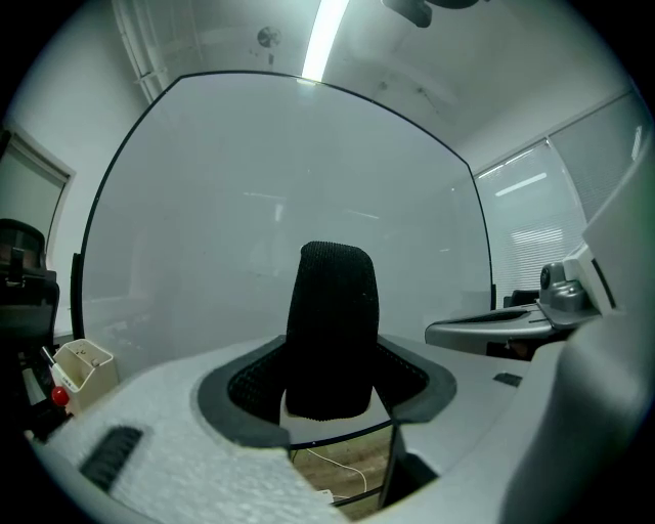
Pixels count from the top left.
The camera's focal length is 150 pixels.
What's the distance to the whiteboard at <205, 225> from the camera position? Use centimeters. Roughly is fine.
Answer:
18 cm
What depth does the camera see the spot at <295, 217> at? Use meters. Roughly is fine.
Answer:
0.23 m
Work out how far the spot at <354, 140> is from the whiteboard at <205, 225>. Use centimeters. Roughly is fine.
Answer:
33 cm
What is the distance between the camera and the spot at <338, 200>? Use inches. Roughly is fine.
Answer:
10 in
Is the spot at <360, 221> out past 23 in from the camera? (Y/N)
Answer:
N
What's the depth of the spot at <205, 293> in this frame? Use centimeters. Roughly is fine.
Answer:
18 cm
